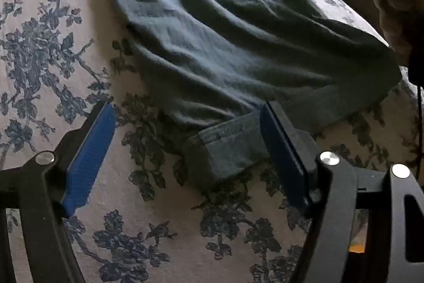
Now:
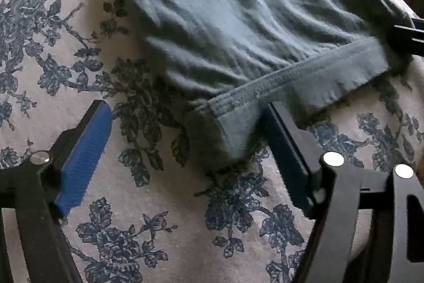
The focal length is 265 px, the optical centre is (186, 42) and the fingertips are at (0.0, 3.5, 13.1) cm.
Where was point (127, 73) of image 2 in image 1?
[135, 107]
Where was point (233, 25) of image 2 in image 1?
[223, 68]
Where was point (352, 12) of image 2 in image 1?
[330, 55]
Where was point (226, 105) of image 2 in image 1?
[213, 135]
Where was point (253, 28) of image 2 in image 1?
[241, 71]
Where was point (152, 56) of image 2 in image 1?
[155, 93]
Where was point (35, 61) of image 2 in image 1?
[52, 91]
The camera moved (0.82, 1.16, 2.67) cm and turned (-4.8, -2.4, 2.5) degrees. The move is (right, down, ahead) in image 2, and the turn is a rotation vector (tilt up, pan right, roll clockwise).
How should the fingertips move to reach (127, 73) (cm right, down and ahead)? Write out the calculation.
Same point in image 1: (135, 107)
Lens distortion: small
Corrected for the turn = (135, 107) rotated by (4.8, 2.4, -2.5) degrees = (150, 85)
Shift in x = 150 - 127 = 23 px
Pixels from centre = 150 - 186 = -36 px
Depth = (focal length * move right - pixels from centre * move ahead) / shift = (265 * 0.82 - (-36) * 2.67) / 23 = (217.3 - (-96.12)) / 23 = 313.42 / 23 = 13.6 cm
Right of the camera = (x - centre x) * depth / focal length = (127 - 186) * 13.6 / 265 = -3.0 cm
Down from the camera = (y - centre y) * depth / focal length = (73 - 42) * 13.6 / 265 = 1.6 cm
From the fingertips = (right, down, depth) - fingertips = (-3.0, 1.6, 13.6) - (0.0, 3.5, 13.1) = (-3.0, -1.9, 0.5) cm
If I closed now, would that point be between the fingertips? maybe
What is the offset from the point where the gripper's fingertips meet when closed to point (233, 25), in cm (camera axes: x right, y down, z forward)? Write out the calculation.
Same point in image 1: (223, 68)
Lens distortion: small
Corrected for the turn = (223, 68) rotated by (4.8, 2.4, -2.5) degrees = (235, 44)
Shift in y = 44 - 25 = 19 px
Pixels from centre = 44 - 42 = 2 px
Depth = (focal length * move down - pixels from centre * move ahead) / shift = (265 * 1.16 - 2 * 2.67) / 19 = (307.4 - 5.34) / 19 = 302.06 / 19 = 15.9 cm
Right of the camera = (x - centre x) * depth / focal length = (233 - 186) * 15.9 / 265 = 2.8 cm
Down from the camera = (y - centre y) * depth / focal length = (25 - 42) * 15.9 / 265 = -1.0 cm
From the fingertips = (right, down, depth) - fingertips = (2.8, -1.0, 15.9) - (0.0, 3.5, 13.1) = (2.8, -4.5, 2.8) cm
If I closed now, would that point be between the fingertips? no
